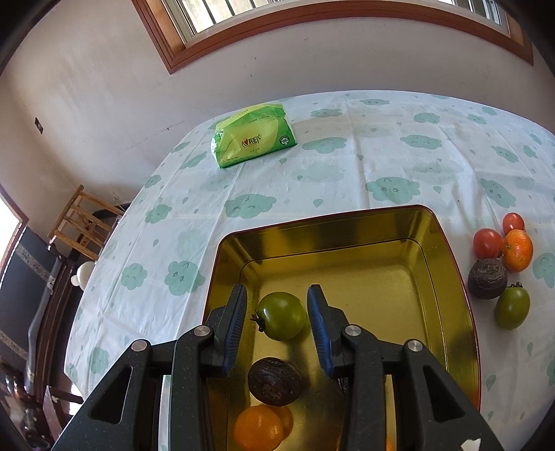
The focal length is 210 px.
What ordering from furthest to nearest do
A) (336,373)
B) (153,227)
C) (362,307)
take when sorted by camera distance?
(153,227) → (362,307) → (336,373)

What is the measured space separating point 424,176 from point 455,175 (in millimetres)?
51

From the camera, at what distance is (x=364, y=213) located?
149 mm

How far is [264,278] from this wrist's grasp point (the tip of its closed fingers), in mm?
68

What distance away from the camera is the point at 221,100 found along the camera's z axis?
724 mm

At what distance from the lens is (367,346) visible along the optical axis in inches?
2.51

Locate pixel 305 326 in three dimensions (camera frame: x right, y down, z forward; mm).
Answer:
(24, 73, 161)

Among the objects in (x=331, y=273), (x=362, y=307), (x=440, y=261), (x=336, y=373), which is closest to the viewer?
(x=336, y=373)

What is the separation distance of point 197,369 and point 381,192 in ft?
0.77

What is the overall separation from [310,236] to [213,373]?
13.1 cm

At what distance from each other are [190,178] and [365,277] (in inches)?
13.37

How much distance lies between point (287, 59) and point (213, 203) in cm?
62.2

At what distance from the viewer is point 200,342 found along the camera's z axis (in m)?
0.07

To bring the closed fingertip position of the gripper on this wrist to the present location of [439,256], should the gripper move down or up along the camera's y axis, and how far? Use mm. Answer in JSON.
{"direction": "up", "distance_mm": 19}

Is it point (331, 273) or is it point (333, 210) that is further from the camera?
point (333, 210)

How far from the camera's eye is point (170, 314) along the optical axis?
20.5 centimetres

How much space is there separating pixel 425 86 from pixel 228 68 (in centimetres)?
71.6

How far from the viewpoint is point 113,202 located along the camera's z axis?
1.63m

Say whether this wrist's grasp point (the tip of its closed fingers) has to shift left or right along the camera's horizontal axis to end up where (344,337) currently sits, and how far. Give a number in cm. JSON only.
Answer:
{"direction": "right", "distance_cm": 2.6}

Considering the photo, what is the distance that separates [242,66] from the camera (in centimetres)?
59.2

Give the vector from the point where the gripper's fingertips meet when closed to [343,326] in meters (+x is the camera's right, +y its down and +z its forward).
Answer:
(0.028, 0.002, -0.051)

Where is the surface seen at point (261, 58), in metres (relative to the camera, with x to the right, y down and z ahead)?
(-0.052, -0.623, 0.555)

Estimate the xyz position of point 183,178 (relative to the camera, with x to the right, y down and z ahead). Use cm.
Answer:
(-17.9, -11.2, 37.7)

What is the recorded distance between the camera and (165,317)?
20.4 cm

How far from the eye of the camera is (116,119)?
84.8 cm

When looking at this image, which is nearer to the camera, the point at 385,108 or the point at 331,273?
the point at 331,273

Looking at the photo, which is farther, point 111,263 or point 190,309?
point 111,263
